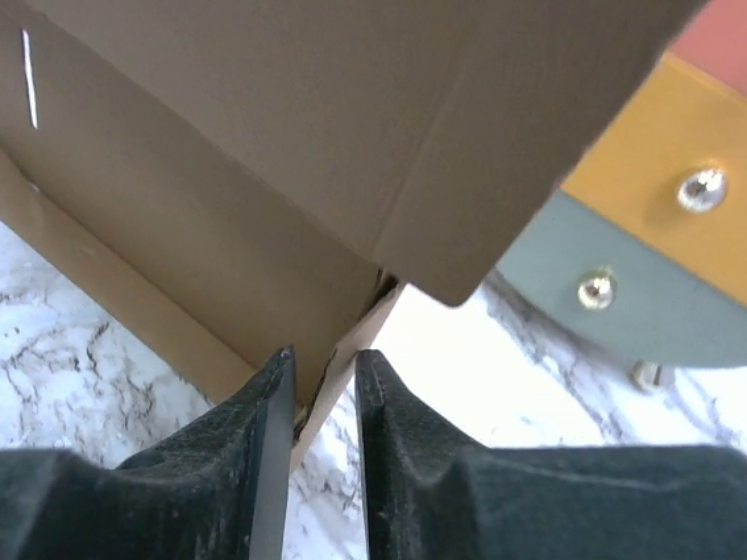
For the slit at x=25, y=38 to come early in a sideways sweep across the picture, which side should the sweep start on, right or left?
left
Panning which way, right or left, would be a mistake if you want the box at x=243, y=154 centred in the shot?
right
